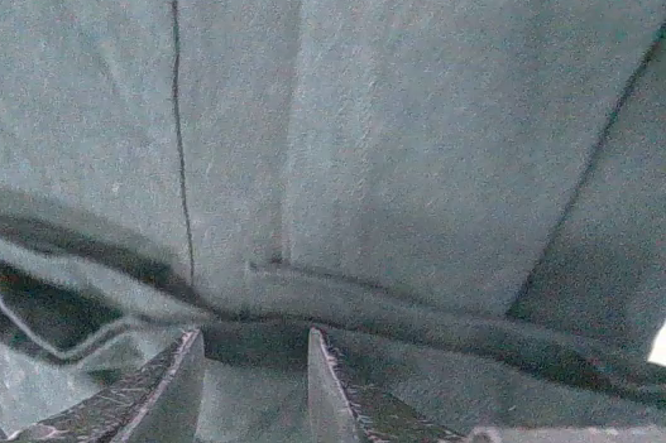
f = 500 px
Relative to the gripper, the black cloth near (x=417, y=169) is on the right.
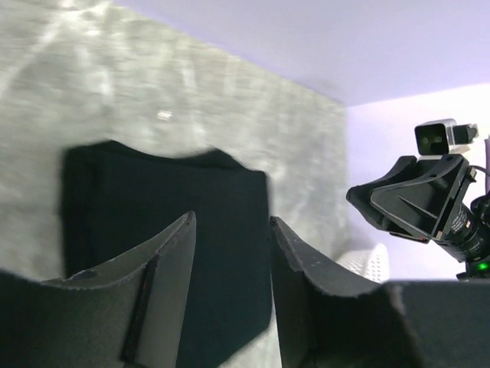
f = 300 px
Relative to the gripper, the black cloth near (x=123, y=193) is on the left.
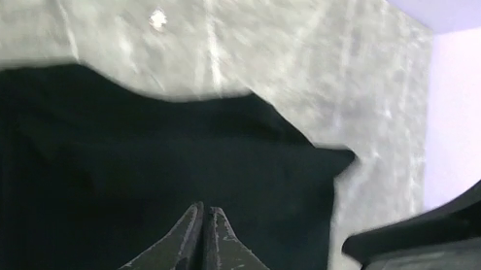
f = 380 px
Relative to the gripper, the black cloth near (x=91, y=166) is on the left.
